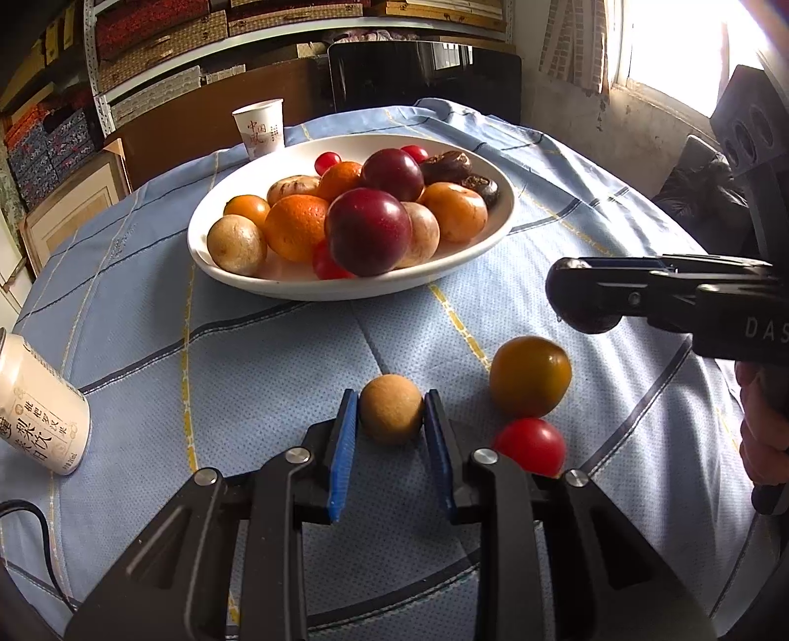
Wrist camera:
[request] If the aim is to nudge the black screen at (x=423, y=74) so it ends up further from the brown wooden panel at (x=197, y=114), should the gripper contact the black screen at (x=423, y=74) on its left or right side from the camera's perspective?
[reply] left
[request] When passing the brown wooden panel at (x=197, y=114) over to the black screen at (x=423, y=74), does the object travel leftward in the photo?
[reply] no
